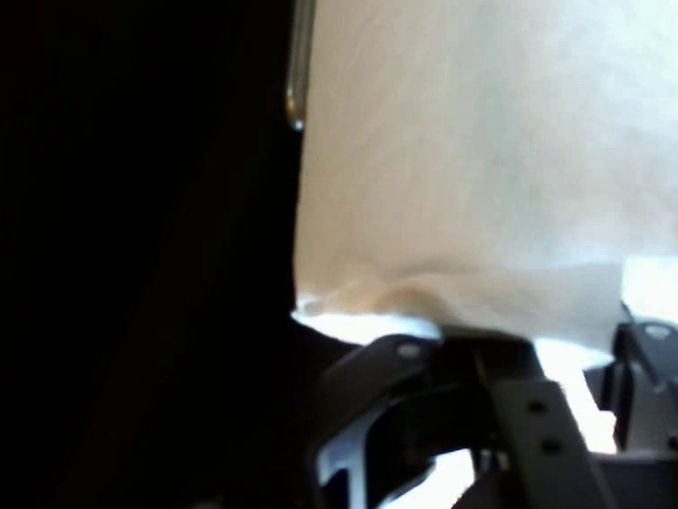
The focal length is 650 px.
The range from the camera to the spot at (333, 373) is 11cm.
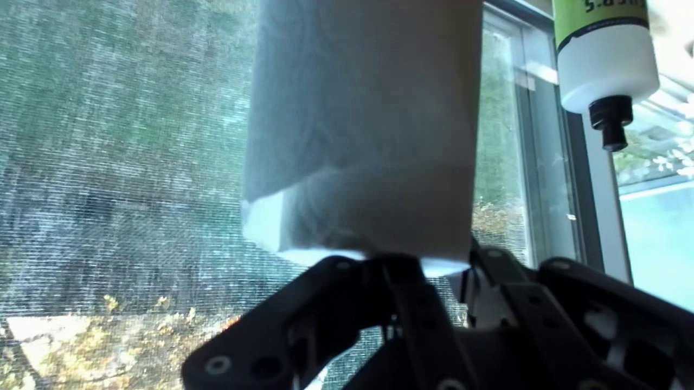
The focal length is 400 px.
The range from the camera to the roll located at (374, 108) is 13cm.
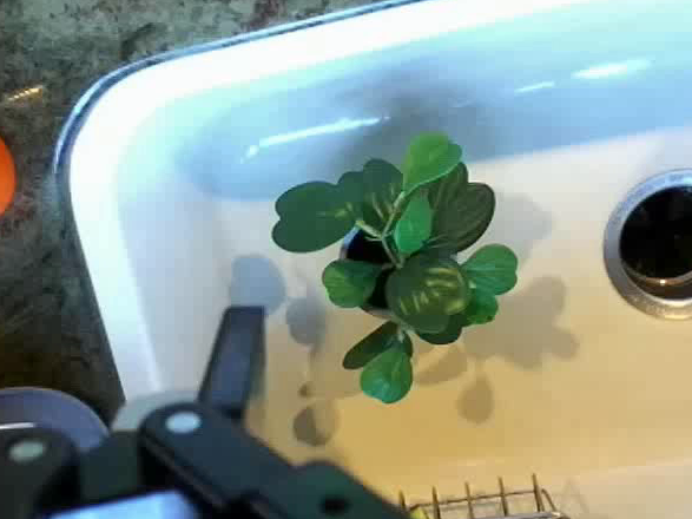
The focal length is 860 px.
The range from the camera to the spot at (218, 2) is 41cm.
